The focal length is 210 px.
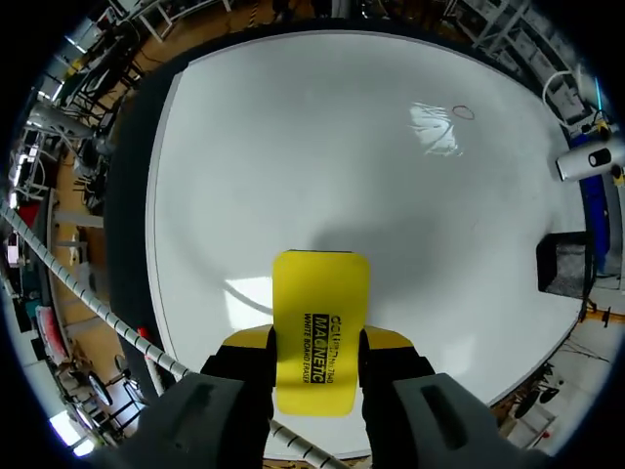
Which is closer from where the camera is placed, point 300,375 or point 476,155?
point 300,375

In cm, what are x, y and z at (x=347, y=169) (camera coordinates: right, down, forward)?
(2.5, -6.1, 17.0)

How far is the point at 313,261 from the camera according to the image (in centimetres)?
9.8

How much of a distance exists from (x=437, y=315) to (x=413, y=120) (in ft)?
0.643

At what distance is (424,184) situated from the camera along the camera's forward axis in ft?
0.553

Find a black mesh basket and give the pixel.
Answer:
(562, 267)

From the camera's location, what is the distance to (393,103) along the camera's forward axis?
17.3 centimetres

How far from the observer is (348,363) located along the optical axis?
3.50 inches

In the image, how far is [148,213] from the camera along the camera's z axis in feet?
0.570

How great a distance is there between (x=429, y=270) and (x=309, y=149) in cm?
15.3

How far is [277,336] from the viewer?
0.092 meters

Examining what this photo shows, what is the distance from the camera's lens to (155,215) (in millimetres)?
173

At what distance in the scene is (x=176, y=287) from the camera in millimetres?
169

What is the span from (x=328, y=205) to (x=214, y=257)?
0.366 ft

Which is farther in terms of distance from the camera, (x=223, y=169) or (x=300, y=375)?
(x=223, y=169)

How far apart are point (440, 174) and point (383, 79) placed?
0.420 ft

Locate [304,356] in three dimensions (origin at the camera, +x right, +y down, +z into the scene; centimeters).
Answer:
(-0.7, 5.8, 9.1)
